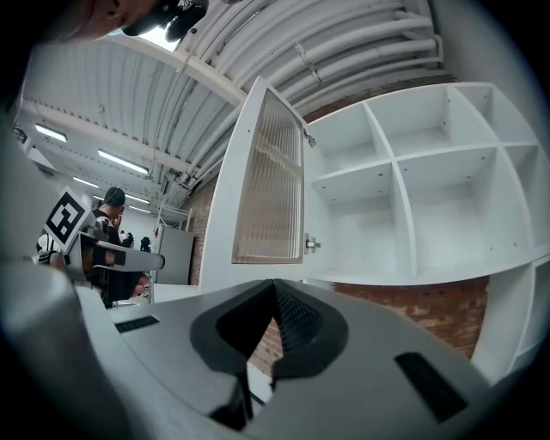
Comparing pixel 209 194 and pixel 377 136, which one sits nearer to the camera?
pixel 377 136

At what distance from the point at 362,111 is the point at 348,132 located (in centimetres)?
12.5

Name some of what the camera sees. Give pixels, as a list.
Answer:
- ribbed ceiling [130, 95]

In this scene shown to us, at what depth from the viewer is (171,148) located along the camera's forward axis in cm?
188.1

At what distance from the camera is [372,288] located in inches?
17.50

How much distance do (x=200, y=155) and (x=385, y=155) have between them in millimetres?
1986

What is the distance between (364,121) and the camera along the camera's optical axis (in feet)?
1.38

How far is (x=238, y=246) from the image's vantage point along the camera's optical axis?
0.21 metres

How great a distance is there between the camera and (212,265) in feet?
0.58

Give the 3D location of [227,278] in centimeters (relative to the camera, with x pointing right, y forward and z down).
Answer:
(-7.7, 18.7, 9.9)

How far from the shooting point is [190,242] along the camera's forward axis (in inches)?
72.58

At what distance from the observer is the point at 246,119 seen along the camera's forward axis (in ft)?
0.85

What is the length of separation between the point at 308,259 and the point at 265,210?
199 mm

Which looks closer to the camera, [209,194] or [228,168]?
[228,168]

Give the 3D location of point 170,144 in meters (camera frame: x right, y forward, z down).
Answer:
(-1.910, 1.790, -1.305)

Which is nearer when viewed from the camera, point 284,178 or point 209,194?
point 284,178

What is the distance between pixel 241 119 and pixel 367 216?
54.6 centimetres

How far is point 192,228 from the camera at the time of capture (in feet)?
7.41
